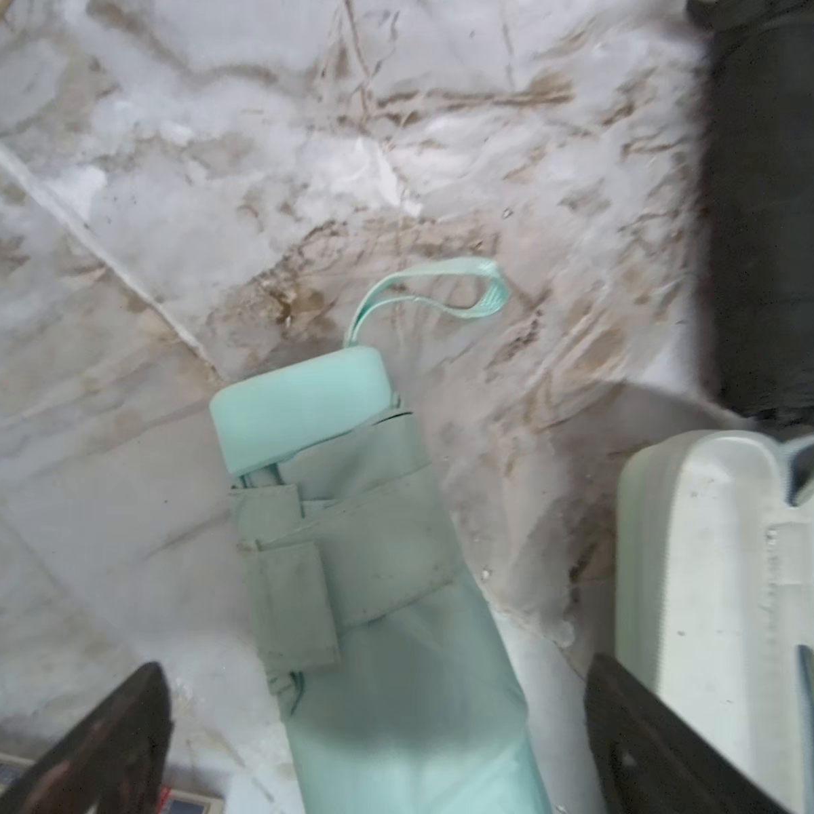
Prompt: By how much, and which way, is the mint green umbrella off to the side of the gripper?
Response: 0.1 inches left

